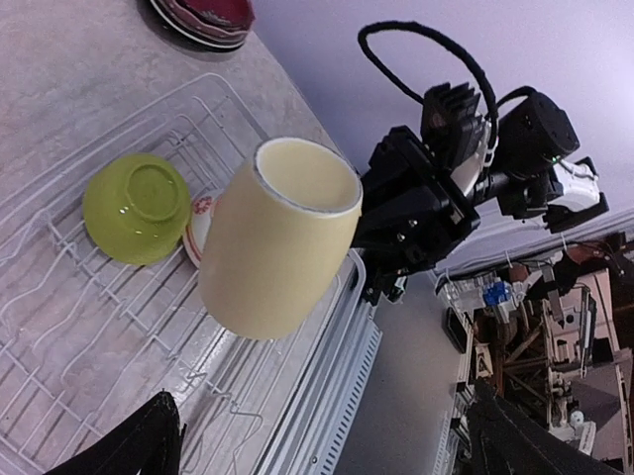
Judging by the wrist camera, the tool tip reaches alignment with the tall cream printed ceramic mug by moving up.
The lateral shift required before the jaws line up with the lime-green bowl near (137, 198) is 158 millimeters to the left.
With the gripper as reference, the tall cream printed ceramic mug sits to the left.
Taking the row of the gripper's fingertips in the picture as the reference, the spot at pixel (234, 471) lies below it.
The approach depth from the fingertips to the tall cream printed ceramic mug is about 76 millimeters.
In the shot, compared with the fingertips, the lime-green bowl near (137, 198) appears higher.
